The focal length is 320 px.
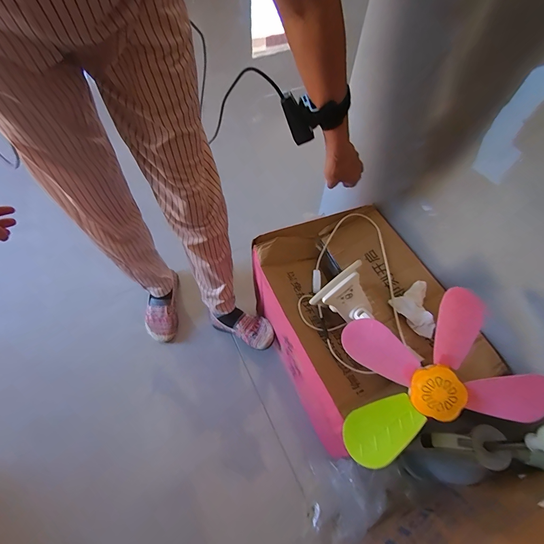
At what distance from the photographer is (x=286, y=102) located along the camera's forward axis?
443 millimetres

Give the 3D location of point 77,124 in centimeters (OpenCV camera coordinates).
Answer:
(-30.1, -22.9, 49.3)

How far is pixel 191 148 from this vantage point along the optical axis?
52.2cm

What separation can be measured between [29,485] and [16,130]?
3.102ft

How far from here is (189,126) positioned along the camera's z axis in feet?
1.64

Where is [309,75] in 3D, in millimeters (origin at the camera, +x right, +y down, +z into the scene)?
(46, -240, 389)

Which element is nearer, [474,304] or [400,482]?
[474,304]

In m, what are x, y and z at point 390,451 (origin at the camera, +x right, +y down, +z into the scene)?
(0.174, 0.263, 0.466)

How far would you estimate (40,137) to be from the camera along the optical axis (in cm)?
46.7

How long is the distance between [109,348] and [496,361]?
1136mm

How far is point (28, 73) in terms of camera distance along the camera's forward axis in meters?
0.40

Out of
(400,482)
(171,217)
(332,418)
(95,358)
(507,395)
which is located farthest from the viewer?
(95,358)

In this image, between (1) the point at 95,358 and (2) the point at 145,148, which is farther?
(1) the point at 95,358

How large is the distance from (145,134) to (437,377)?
57.3 centimetres

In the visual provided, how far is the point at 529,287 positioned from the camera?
0.50 m

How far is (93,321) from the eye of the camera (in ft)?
3.80

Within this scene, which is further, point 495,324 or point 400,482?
point 400,482

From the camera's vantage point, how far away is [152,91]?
445 millimetres

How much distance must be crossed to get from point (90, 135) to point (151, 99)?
14.6 centimetres

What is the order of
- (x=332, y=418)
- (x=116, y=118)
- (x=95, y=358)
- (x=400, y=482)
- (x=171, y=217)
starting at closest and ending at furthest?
(x=116, y=118)
(x=332, y=418)
(x=171, y=217)
(x=400, y=482)
(x=95, y=358)

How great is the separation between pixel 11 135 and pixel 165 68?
0.812 ft

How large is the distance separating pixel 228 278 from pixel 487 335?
0.55 metres

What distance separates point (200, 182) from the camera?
566 mm
